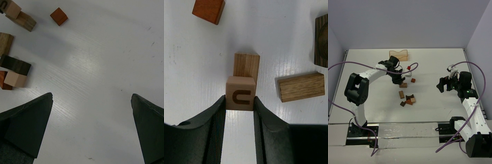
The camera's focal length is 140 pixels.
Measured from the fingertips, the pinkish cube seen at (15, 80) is 228 mm away.
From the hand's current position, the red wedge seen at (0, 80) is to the left.
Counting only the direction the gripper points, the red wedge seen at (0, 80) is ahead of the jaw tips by 110 mm.
